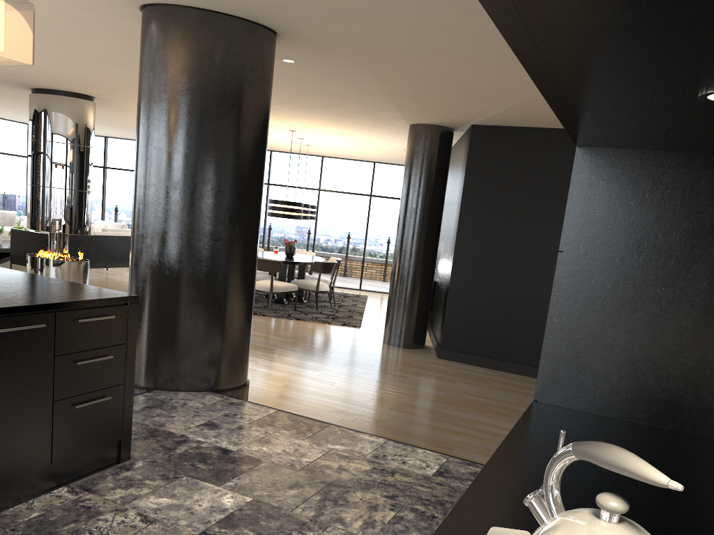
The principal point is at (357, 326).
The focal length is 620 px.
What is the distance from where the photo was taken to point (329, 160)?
42.6 feet

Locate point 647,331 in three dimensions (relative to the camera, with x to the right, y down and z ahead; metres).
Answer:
(0.88, 0.02, 1.86)

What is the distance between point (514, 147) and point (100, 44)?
13.9ft

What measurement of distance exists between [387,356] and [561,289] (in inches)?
209

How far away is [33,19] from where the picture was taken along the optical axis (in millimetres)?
2614

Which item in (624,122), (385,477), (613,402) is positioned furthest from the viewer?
(385,477)

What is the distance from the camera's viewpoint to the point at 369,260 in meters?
13.3

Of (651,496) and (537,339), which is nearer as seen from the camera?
(651,496)

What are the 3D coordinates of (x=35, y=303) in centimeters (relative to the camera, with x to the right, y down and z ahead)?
(-131, -9, 251)

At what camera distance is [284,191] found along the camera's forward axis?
13.1 meters

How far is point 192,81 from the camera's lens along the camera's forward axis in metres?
3.95

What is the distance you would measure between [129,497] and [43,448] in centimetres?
42

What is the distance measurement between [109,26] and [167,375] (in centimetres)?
262

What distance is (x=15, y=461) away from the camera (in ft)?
8.28

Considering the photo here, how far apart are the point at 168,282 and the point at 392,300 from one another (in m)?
4.00

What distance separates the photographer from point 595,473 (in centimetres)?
145

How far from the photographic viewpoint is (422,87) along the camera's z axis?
539 cm

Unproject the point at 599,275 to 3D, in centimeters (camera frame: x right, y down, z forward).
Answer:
(75, -16, 190)

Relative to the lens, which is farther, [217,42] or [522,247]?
[522,247]

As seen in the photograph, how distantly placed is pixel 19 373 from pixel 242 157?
2.25m

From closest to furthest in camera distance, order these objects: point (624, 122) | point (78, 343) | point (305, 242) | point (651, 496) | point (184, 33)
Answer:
point (651, 496) → point (624, 122) → point (78, 343) → point (184, 33) → point (305, 242)

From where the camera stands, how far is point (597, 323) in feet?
6.28

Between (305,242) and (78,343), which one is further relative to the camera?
(305,242)
